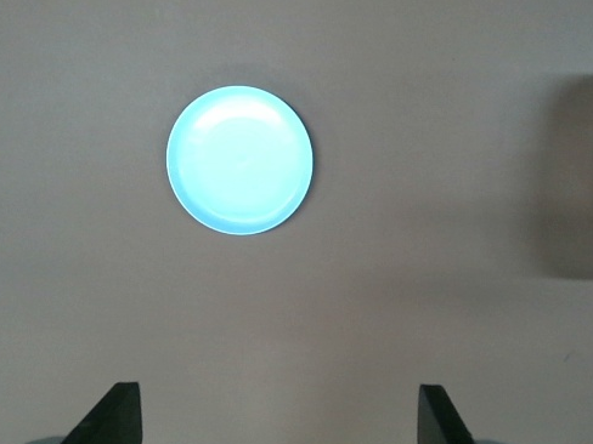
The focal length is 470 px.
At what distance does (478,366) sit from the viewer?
63.3cm

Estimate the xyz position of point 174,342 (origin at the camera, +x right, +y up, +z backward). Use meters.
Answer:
(-0.172, -0.170, -0.662)

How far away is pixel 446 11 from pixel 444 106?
0.110 metres

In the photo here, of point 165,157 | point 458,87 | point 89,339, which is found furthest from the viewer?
point 89,339

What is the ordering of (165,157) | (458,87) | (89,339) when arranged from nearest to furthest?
(458,87) → (165,157) → (89,339)

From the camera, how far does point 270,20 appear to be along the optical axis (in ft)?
1.905

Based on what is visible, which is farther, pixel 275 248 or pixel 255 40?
pixel 275 248

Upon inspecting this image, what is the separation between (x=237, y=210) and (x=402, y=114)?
0.243 meters

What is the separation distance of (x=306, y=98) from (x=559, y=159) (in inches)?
12.82

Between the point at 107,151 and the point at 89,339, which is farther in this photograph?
the point at 89,339

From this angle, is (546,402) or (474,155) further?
(546,402)

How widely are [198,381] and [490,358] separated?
16.09 inches

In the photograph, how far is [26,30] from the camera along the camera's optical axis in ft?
1.991

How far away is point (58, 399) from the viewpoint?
2.273ft

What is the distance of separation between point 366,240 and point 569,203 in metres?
0.262

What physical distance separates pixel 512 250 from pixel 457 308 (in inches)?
4.11

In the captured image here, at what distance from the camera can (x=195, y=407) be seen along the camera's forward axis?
67.7cm

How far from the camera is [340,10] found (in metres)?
0.572

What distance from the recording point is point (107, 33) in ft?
1.966

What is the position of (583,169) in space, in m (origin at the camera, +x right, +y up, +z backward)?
(0.361, 0.066, -0.579)

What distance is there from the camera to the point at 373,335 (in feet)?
2.092

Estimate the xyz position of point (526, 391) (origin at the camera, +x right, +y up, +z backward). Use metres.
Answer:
(0.318, -0.234, -0.633)

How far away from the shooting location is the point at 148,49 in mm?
598
